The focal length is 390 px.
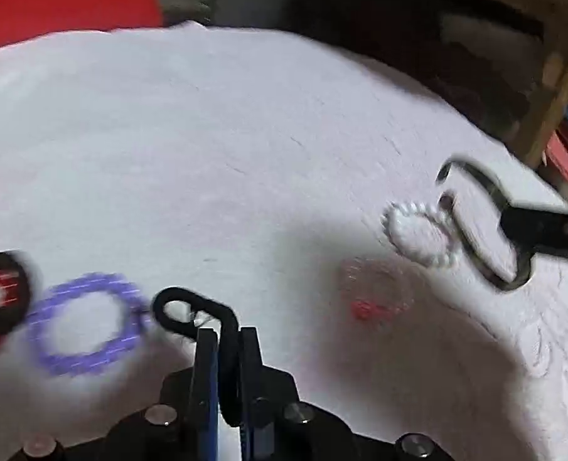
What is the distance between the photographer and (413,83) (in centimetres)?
55.8

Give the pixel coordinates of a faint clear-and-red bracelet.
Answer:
(375, 296)

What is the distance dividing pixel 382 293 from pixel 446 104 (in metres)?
0.434

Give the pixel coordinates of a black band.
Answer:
[186, 308]

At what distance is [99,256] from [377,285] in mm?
158

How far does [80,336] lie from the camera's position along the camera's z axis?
15.5cm

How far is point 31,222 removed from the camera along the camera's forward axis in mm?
196

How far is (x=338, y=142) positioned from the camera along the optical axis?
0.339 metres

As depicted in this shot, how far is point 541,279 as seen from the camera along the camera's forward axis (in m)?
0.265

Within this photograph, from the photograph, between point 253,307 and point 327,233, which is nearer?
point 253,307

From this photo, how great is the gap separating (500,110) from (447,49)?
178 mm

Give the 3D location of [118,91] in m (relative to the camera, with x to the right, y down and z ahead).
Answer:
(-0.161, -0.143, 0.344)

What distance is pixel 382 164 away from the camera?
1.077ft

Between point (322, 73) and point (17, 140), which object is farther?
point (322, 73)

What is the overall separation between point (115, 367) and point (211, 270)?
74 mm

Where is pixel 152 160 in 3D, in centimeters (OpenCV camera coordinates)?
(-9.3, -5.1, 26.1)

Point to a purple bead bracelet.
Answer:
[86, 323]

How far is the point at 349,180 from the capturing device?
0.970 feet

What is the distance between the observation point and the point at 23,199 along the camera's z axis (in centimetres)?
20.8

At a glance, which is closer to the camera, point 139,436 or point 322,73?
point 139,436

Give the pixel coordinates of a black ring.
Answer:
(0, 291)

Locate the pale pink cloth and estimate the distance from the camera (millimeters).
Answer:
(157, 160), 262 millimeters
